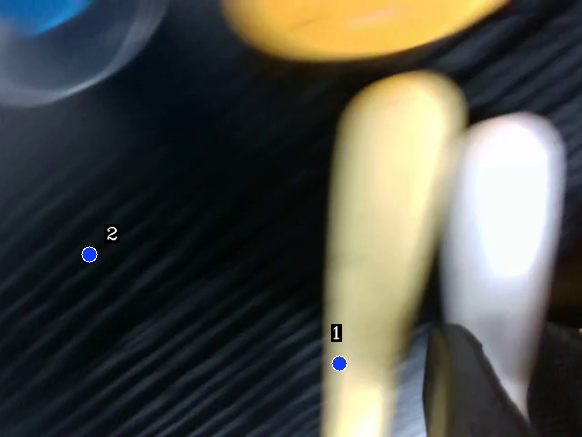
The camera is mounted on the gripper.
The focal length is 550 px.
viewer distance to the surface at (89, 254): 13.0 cm
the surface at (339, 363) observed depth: 13.5 cm
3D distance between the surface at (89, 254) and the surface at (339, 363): 6.5 cm
